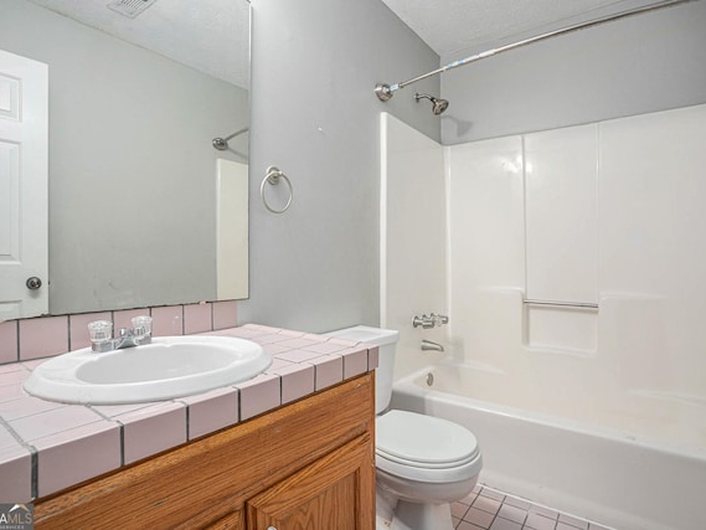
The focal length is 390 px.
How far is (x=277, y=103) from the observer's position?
1.45m

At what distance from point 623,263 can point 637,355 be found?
478mm

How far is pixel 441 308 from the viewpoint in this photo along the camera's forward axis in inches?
101

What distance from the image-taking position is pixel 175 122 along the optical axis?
1.13m

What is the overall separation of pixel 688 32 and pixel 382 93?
1559mm

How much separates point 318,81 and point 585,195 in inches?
62.6

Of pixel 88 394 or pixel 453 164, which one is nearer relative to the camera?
pixel 88 394

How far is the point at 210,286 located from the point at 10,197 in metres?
0.52

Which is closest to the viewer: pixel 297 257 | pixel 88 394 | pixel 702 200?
pixel 88 394

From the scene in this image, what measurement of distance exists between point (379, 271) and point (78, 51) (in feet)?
4.74

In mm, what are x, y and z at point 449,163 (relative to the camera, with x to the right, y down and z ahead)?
(650, -683, 2645)

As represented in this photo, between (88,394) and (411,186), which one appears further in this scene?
(411,186)

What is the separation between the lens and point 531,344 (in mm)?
2347

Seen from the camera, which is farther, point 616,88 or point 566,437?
point 616,88

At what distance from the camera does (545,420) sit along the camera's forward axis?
1618mm

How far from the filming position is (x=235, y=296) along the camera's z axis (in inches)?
50.2

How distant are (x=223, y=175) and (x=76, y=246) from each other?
1.54 feet

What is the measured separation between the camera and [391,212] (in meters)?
2.05

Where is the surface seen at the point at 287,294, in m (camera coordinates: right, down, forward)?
(-0.25, 0.11, 1.49)

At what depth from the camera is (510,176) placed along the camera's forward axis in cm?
241

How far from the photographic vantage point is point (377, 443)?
1.38 m

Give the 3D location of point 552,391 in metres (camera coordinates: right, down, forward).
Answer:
(1.13, 0.72, 2.24)

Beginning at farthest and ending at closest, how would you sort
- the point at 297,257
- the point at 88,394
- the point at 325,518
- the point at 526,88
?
1. the point at 526,88
2. the point at 297,257
3. the point at 325,518
4. the point at 88,394
